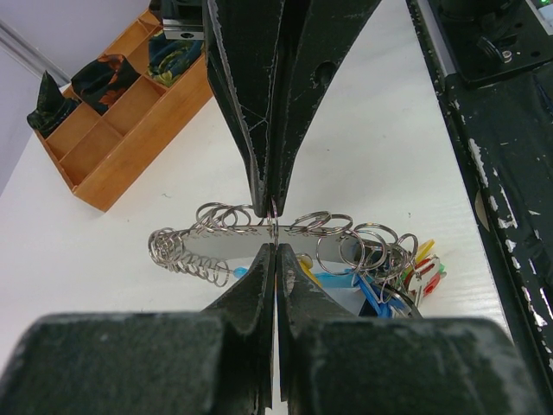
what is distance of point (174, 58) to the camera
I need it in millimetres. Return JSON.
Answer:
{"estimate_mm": 463}
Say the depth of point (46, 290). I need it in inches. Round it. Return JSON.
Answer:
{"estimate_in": 16}
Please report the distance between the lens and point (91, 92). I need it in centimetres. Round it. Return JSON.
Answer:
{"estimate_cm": 49}
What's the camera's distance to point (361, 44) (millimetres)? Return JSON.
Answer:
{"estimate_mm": 385}
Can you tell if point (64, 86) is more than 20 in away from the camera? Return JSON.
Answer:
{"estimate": true}
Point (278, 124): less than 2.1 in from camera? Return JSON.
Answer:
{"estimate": false}
